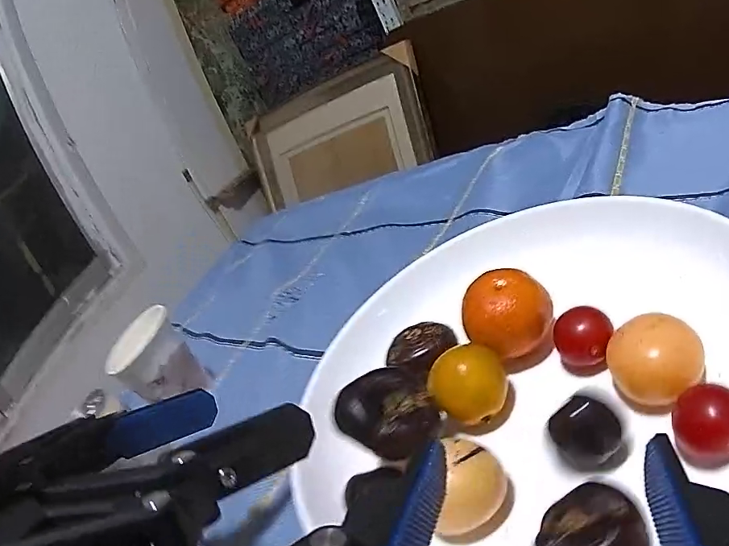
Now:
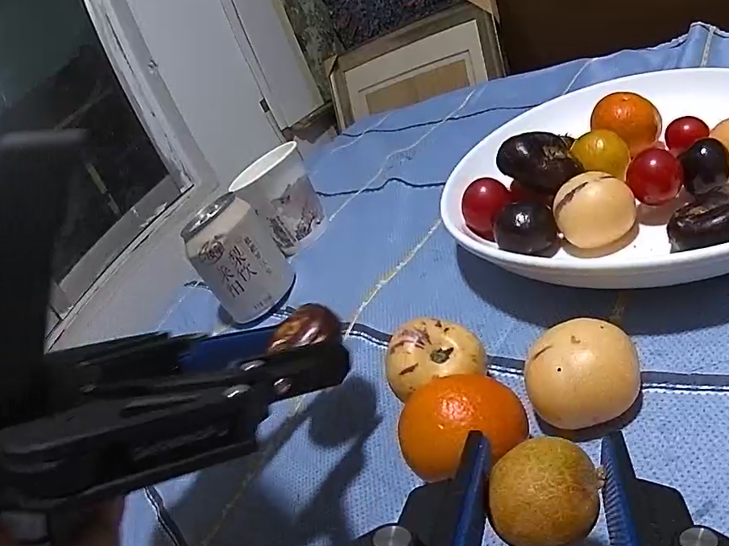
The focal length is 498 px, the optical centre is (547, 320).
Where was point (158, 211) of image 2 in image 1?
[88, 296]
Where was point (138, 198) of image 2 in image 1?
[69, 281]
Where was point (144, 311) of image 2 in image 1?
[85, 402]
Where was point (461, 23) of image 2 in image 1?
[379, 78]
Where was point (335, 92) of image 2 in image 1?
[258, 155]
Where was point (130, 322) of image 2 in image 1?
[73, 415]
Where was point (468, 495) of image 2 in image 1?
on the gripper
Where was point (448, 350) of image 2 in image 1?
out of view
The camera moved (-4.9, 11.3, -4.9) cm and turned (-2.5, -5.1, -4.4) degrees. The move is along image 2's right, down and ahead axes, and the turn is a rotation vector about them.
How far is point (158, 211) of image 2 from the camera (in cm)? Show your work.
In image 1: (88, 296)
Lens distortion: too large to triangulate
Depth by eye ≈ 109.0 cm
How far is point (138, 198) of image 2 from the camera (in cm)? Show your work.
In image 1: (69, 281)
Lens distortion: too large to triangulate
Depth by eye ≈ 102.7 cm
